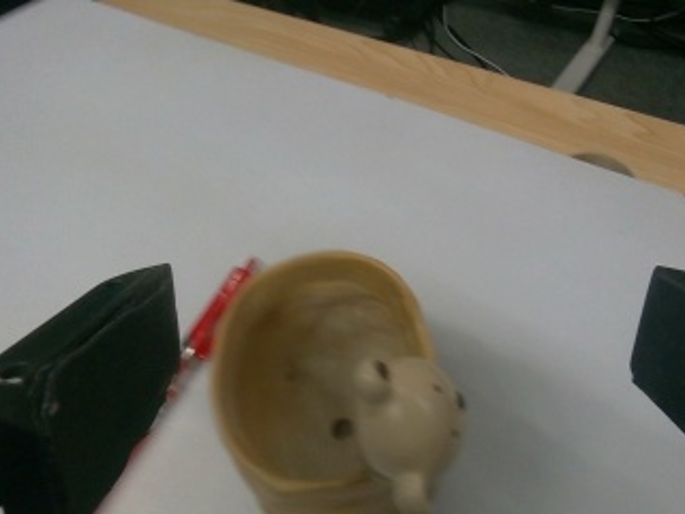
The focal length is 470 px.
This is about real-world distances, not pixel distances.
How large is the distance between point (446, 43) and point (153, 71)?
147.4 cm

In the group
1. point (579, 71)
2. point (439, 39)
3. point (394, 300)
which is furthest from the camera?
point (439, 39)

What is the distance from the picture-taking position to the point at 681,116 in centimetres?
133.3

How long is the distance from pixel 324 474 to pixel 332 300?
7.1 cm

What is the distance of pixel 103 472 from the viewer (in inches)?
2.57

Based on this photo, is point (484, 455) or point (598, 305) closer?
point (484, 455)

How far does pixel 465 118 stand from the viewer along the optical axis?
0.36m

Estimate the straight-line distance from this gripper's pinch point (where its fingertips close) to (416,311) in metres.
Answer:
0.04

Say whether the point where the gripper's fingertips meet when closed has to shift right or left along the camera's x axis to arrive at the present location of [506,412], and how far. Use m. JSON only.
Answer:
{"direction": "right", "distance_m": 0.060}

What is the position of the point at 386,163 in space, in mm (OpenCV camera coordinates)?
(29, -61, 302)

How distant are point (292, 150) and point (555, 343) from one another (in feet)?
0.66

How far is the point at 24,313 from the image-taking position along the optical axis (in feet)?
0.82

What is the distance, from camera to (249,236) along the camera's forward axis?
0.27m

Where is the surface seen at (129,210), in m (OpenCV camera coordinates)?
(-0.132, -0.029, 0.293)

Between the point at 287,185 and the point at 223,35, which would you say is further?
the point at 223,35

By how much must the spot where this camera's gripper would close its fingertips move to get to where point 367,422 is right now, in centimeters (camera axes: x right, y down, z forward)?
(-0.7, 3.1, -0.8)

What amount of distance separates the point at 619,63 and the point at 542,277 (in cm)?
164.5

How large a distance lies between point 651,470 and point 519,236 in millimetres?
126

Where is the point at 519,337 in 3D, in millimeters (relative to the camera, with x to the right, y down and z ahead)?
(86, 39, 222)

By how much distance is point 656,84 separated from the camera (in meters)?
1.43

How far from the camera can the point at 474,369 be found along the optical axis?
214mm

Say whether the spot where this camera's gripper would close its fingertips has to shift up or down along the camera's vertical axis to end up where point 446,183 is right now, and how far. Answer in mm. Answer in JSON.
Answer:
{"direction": "up", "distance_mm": 53}

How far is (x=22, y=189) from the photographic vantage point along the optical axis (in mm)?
312

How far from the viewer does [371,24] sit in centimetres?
163.4

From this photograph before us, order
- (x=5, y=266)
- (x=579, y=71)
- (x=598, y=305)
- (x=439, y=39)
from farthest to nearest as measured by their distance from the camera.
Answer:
(x=439, y=39)
(x=579, y=71)
(x=5, y=266)
(x=598, y=305)

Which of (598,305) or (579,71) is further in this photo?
(579,71)

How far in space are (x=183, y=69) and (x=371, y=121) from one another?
0.17 meters
